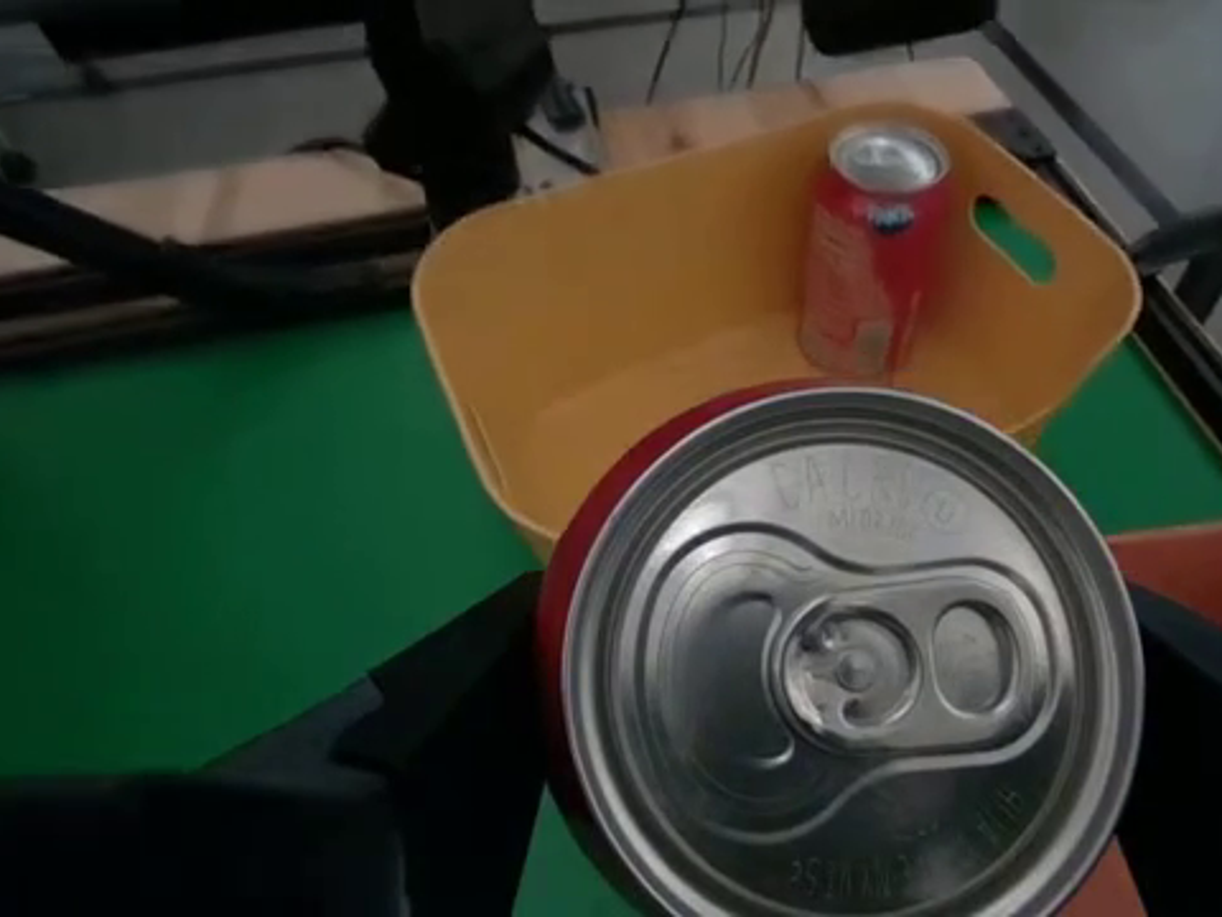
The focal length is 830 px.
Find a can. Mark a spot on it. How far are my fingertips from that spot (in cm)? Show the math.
Where the fingertips would meet: at (797, 605), depth ~ 10.9 cm
Can: at (838, 640), depth ~ 8.1 cm
Ahead = object depth - fingertip depth = 8.1 - 10.9 = -2.8 cm
Right of the fingertips ~ 0.1 cm
Down from the fingertips ~ -0.1 cm
Total distance = sqrt(ahead**2 + right**2 + down**2) = sqrt((-2.8)**2 + 0.1**2 + (-0.1)**2) = 2.8 cm
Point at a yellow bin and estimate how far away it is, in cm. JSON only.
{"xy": [604, 291], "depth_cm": 43.0}
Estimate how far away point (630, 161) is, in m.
0.572
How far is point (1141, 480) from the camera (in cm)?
43.0
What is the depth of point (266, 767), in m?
0.059
